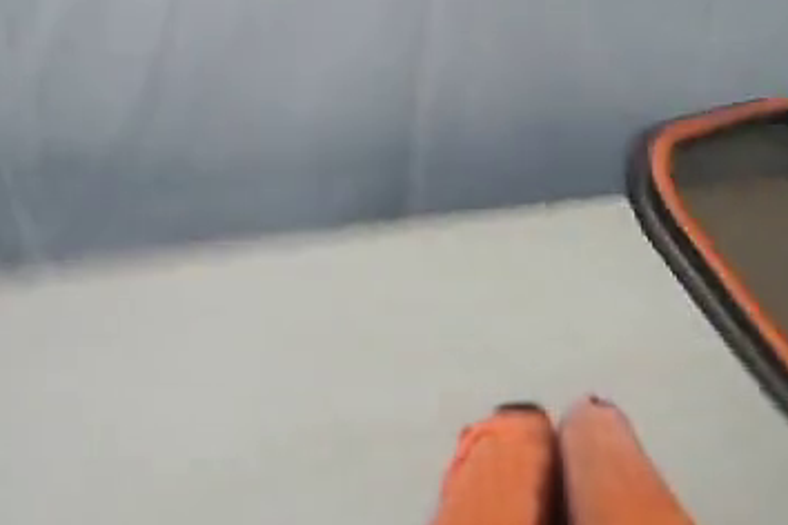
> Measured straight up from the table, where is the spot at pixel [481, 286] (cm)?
0.0 centimeters.
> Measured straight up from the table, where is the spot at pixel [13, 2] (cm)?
11.4 centimeters.
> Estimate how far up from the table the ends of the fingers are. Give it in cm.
30.4 centimeters.
